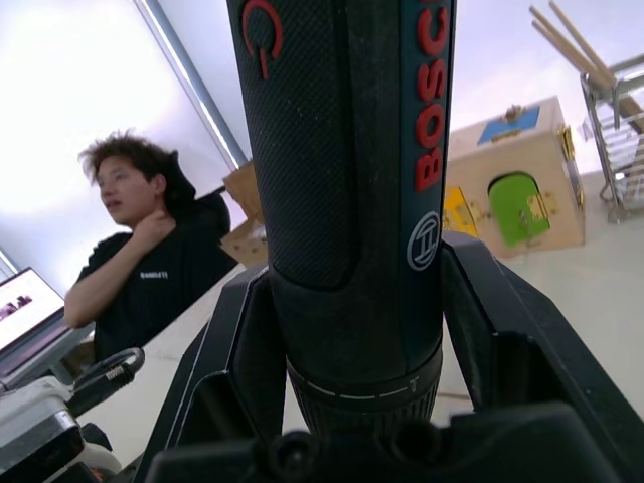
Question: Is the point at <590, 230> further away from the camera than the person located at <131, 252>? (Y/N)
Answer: N

